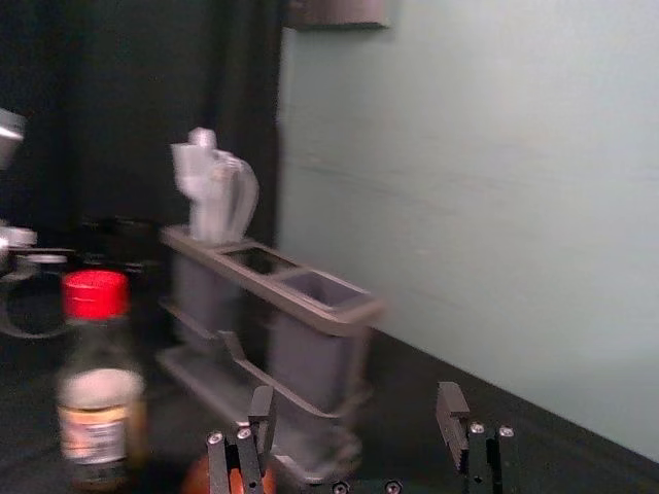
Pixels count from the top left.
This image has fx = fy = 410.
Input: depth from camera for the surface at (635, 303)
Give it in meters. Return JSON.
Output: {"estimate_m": 0.654}
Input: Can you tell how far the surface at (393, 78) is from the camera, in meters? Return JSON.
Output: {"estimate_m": 0.837}
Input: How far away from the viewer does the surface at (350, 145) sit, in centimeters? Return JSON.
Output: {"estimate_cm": 93.2}
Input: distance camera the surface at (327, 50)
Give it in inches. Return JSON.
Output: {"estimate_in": 36.2}
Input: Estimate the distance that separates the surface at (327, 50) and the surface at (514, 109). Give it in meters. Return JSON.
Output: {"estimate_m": 0.440}
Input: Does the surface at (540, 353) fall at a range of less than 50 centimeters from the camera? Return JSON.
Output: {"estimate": false}
